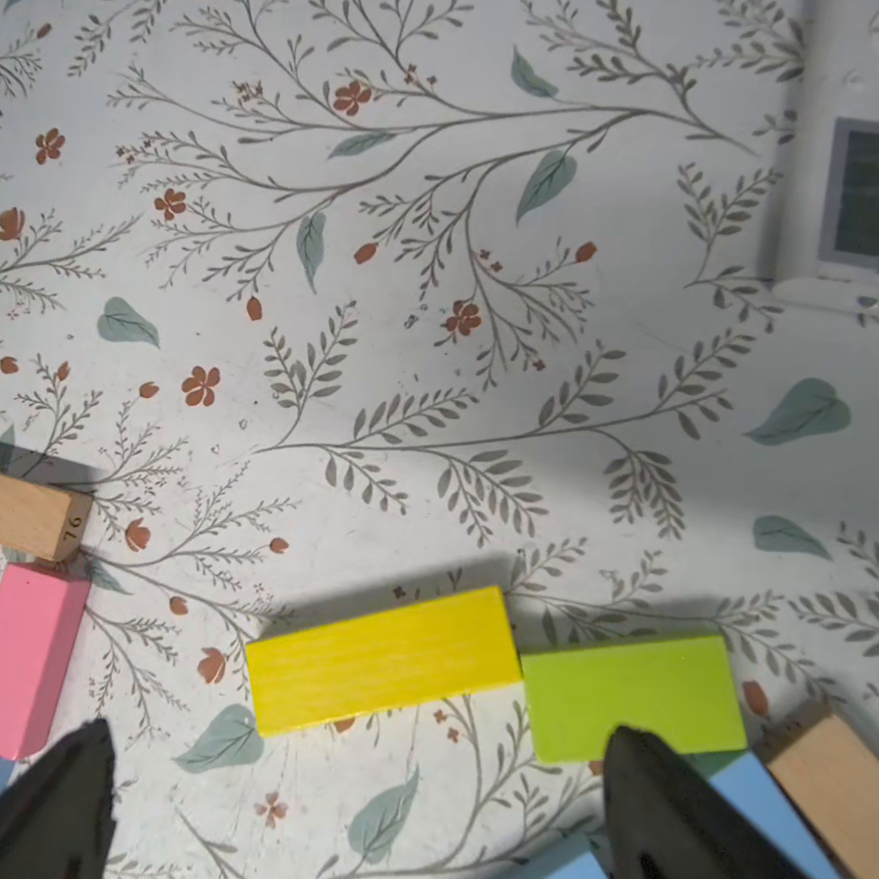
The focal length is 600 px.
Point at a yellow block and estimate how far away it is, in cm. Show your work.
Position in the image: (424, 652)
Edge pixels: (252, 689), (510, 633)
Span in the image = √((510 − 252)² + (689 − 633)²) = 264 px
Real span ≈ 8.8 cm
Distance = focal length × real span / span in the image = 600 × 8.8 / 264 = 20.0 cm
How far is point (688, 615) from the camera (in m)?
0.20
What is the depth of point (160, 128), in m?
0.28
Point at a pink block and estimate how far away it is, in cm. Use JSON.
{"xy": [17, 674], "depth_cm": 22.2}
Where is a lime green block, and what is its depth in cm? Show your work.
Position in the image: (658, 686)
Edge pixels: (528, 710), (734, 691)
Span in the image = √((734 − 528)² + (710 − 691)²) = 207 px
Real span ≈ 6.0 cm
Distance = focal length × real span / span in the image = 600 × 6.0 / 207 = 17.4 cm
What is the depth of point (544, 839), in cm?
19.3
